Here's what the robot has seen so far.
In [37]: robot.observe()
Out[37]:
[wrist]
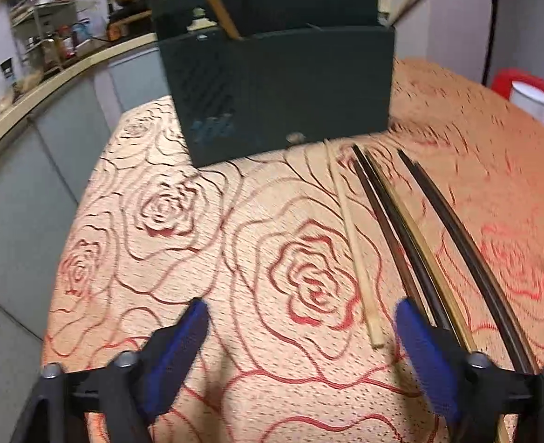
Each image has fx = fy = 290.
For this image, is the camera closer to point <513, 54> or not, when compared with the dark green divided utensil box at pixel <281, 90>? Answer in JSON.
{"answer": false}

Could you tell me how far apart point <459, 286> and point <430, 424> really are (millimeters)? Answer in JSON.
{"answer_mm": 87}

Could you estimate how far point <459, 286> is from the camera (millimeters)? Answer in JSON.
{"answer_mm": 146}

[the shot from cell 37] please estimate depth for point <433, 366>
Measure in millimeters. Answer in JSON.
{"answer_mm": 71}

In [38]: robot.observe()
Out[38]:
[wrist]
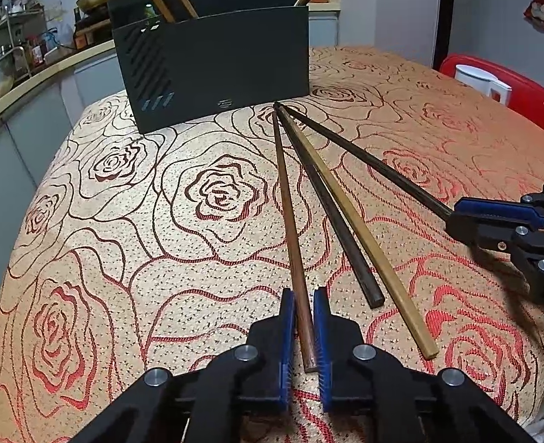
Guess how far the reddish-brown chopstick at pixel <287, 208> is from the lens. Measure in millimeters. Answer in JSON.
{"answer_mm": 180}

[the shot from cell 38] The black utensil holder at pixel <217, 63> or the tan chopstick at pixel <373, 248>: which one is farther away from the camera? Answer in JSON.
{"answer": "black utensil holder"}

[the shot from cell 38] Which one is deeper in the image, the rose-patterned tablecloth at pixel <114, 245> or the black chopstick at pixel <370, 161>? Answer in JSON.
{"answer": "black chopstick"}

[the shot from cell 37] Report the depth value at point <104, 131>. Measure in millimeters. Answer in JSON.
{"answer_mm": 979}

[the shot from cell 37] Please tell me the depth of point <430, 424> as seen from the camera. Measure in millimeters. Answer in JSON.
{"answer_mm": 96}

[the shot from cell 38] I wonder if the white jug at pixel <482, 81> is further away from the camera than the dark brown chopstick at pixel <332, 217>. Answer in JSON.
{"answer": true}

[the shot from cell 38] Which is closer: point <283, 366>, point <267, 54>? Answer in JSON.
{"answer": "point <283, 366>"}

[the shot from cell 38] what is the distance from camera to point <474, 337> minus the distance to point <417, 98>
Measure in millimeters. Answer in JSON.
{"answer_mm": -214}

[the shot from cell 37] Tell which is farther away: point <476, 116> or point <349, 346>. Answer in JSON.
{"answer": "point <476, 116>"}

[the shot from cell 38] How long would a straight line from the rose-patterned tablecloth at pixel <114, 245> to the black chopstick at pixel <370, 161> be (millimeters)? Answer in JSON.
{"answer_mm": 194}

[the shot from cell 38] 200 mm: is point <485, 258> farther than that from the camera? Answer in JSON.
{"answer": false}

